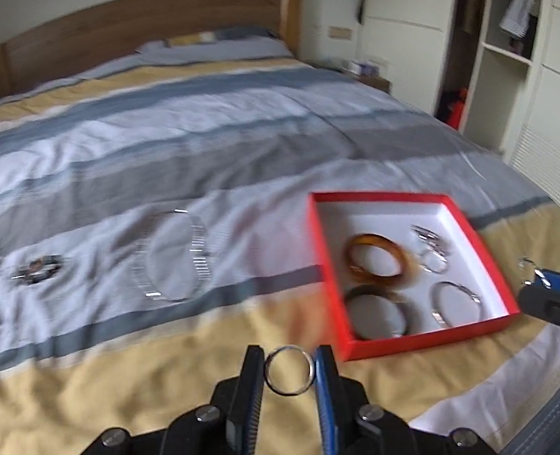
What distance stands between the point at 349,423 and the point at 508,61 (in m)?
1.94

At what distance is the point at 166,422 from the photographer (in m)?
0.19

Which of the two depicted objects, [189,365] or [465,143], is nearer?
[189,365]

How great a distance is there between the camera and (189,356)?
24.5 cm

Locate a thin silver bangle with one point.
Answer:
(456, 303)

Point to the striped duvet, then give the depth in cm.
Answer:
(91, 175), 50.4 cm

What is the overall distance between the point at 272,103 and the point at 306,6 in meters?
1.41

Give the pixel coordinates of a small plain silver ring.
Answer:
(288, 370)

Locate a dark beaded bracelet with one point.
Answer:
(37, 269)

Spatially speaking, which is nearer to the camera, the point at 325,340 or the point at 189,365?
the point at 189,365

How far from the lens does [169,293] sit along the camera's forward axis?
0.30 m

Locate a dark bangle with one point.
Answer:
(376, 313)

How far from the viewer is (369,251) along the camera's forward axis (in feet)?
1.18

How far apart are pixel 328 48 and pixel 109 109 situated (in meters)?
1.59

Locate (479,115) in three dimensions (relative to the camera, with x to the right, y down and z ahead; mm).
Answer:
(1074, -658, 1385)

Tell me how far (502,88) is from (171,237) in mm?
1866

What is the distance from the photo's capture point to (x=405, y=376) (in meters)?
0.24

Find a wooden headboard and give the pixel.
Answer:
[136, 33]

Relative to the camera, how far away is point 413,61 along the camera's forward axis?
151.6 cm

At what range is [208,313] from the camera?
283mm

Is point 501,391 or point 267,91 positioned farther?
point 267,91

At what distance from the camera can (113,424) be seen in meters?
0.18

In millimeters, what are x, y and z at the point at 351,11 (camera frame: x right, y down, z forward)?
(468, -1521, 1747)
